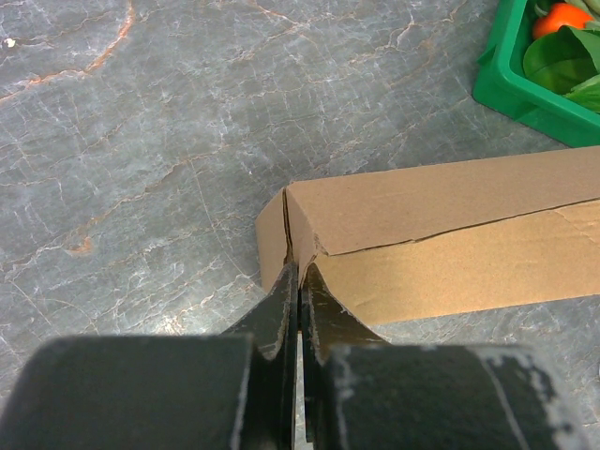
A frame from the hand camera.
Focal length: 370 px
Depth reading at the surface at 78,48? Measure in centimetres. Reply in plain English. From the viewpoint of this photo, the surface at 78,48 is 32.0 cm away.
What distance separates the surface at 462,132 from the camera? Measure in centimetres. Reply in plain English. The surface at 462,132 appears at a camera distance of 38.4 cm.
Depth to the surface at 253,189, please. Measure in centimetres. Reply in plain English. The surface at 253,189 sits 33.5 cm from the camera.
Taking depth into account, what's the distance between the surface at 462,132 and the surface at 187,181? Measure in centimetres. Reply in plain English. The segment joining the surface at 462,132 and the surface at 187,181 has a length of 28.2 cm.
